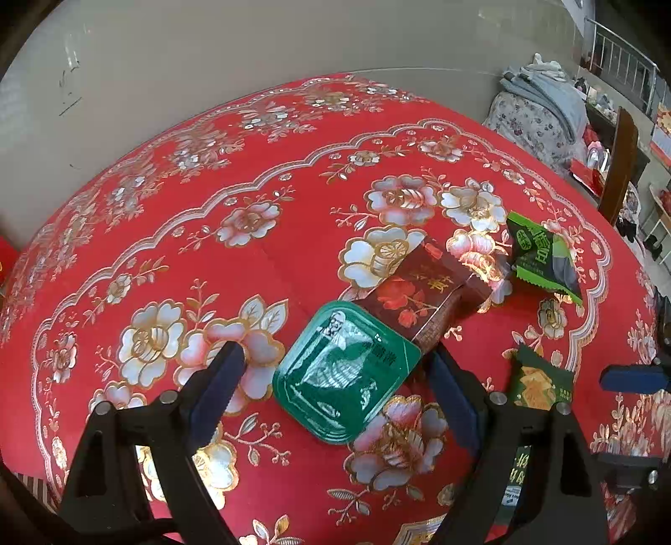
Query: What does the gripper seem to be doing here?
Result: It seems to be reaching for the food packets on the table.
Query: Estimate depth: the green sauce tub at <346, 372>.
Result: The camera is separated from the green sauce tub at <346, 372> by 89 mm.
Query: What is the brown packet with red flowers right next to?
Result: It is right next to the green sealed tub.
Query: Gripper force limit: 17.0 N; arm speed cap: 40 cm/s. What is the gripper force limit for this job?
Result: 17.0 N
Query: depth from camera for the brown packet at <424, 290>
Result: From where the picture was taken, the brown packet at <424, 290> is about 110 mm away.
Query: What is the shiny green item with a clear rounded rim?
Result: A small sealed plastic tub
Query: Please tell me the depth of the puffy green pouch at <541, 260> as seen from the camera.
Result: The puffy green pouch at <541, 260> appears at a camera distance of 112 mm.
